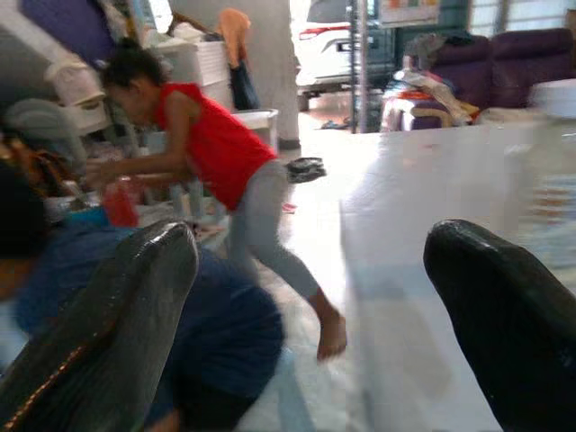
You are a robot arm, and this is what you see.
If I'm looking through this camera, how far away is the point at (526, 361)?
0.065 metres

please estimate depth for the point at (391, 177)
0.515 metres

How far into the scene is the point at (519, 361), counting from the camera?
0.067 metres

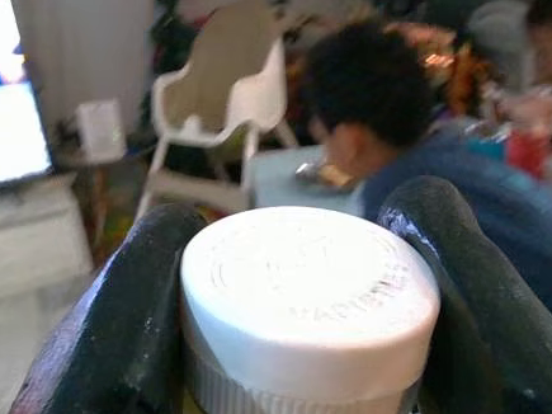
If I'm looking through this camera, how far away is the point at (527, 132)?
1.066 metres

please estimate depth for the point at (174, 278)
0.070 metres

How far into the scene is the point at (378, 280), counting from the camera?
0.071 metres

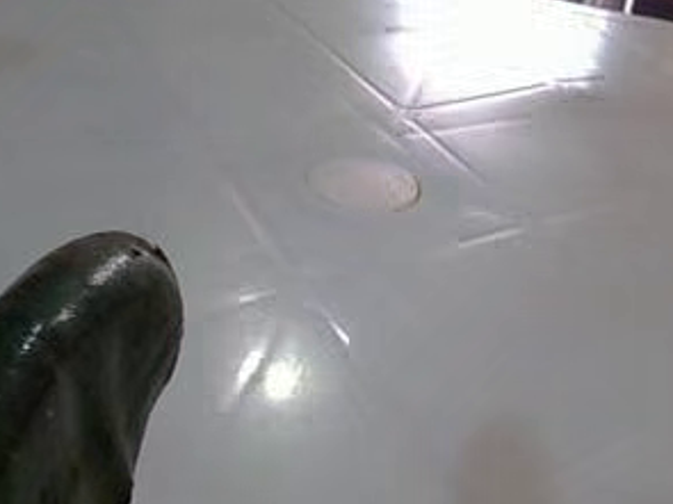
If I'm looking through this camera, how far away is the point at (487, 434)?
0.248 metres

please estimate depth for the point at (240, 315)
0.286 metres

How far into the scene is the point at (382, 489), counting from the camera?
0.227 metres

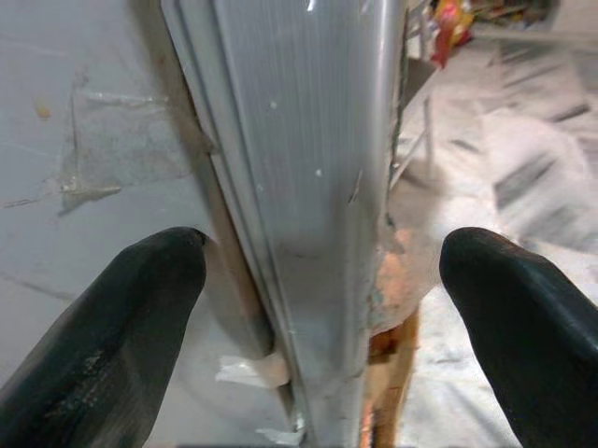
If I'm looking through this camera, how far away is the point at (222, 75)?
0.069 metres

please estimate depth for the point at (305, 298)
0.120 metres

How far into the scene is the point at (165, 284), counting from the camera?
0.077 metres

